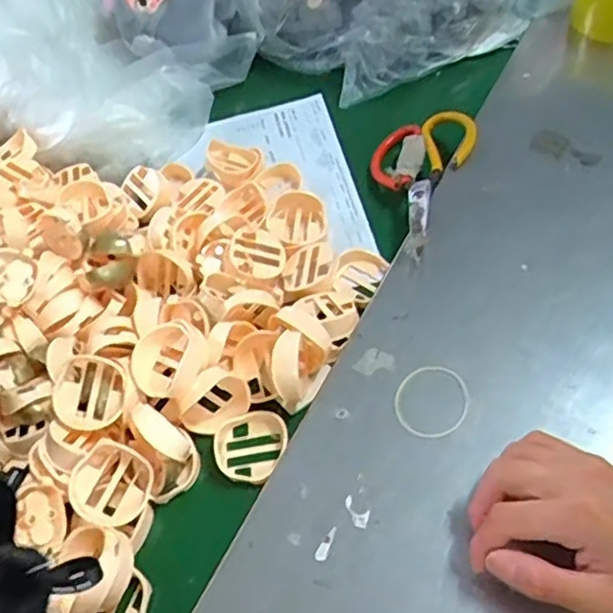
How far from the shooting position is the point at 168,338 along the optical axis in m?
0.506

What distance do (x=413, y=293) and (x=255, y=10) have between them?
1.420 feet

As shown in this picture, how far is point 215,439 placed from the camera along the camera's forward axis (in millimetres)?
506

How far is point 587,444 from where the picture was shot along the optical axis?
447 millimetres

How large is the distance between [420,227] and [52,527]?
0.373 meters

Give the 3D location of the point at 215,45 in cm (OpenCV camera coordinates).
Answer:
(-10.7, -30.7, 76.7)

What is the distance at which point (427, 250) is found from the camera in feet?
1.809

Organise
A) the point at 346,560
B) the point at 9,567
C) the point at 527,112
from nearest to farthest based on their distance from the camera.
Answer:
1. the point at 9,567
2. the point at 346,560
3. the point at 527,112

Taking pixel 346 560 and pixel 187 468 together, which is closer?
pixel 346 560

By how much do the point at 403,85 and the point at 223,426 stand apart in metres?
0.446

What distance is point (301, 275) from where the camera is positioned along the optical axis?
601 mm

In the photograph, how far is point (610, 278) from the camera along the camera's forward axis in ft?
1.690

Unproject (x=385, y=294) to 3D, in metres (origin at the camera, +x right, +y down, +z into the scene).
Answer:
(0.065, -0.010, 0.537)

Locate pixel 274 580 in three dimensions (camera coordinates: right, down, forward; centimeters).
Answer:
(-2.1, 17.8, 42.2)

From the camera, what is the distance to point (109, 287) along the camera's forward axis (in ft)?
1.840

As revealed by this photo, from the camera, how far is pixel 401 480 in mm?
449

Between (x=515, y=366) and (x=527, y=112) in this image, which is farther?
(x=527, y=112)

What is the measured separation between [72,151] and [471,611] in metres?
0.589

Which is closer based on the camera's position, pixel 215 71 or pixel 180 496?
pixel 180 496

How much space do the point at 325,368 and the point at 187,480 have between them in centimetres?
14.1

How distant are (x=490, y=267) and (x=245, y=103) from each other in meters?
0.421

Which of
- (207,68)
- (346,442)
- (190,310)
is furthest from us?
(207,68)

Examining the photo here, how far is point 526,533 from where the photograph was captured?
0.364m
